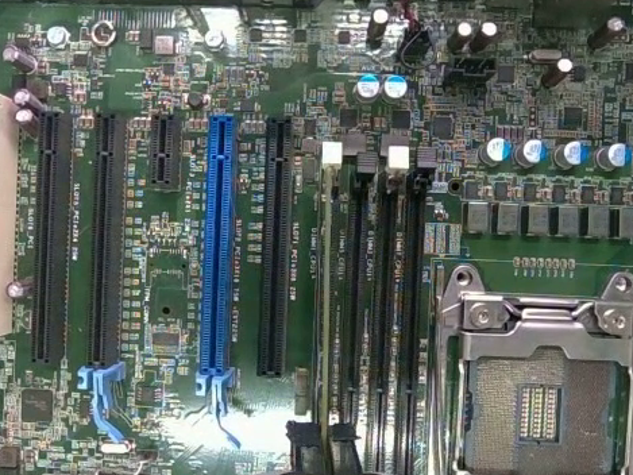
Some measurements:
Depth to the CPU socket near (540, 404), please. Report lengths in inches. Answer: 7.5 in
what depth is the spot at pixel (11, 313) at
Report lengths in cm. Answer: 18.9 cm
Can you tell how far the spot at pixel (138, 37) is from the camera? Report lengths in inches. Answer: 7.6 in
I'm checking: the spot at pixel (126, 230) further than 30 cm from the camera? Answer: no
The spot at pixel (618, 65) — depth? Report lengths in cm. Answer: 19.3 cm
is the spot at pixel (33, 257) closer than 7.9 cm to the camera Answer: no
